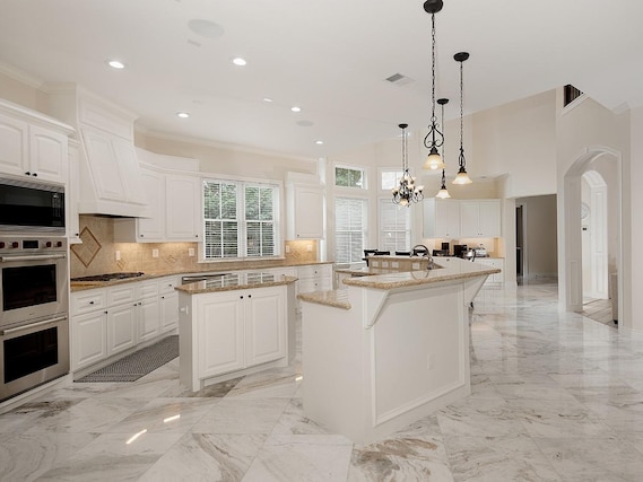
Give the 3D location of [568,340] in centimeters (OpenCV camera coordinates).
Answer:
(313, 126, 485)

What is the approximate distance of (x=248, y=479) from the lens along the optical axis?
2.16 m

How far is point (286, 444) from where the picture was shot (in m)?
2.51

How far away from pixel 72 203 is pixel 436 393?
13.0 feet

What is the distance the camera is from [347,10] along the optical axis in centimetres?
288

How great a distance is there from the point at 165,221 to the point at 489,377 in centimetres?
477

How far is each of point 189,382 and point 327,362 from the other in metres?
1.47

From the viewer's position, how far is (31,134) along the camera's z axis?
3417 millimetres

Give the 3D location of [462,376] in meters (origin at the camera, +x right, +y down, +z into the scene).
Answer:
(1.15, 1.10, 3.12)

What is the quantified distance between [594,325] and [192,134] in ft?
22.2

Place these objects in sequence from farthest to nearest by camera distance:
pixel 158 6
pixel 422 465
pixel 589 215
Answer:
pixel 589 215 > pixel 158 6 > pixel 422 465

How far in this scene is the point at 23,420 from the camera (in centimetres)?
295

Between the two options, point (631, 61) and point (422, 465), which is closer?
point (422, 465)

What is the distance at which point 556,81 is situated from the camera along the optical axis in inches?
163

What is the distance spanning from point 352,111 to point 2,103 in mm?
3634

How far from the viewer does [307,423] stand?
2775 millimetres

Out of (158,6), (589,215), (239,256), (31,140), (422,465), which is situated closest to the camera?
(422,465)

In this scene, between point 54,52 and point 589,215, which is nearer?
point 54,52

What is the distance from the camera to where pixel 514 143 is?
9733mm

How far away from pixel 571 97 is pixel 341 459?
6.99 m

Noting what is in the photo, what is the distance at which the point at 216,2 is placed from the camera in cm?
282

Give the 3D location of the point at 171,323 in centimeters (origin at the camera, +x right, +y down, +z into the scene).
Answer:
(-207, 114, 537)
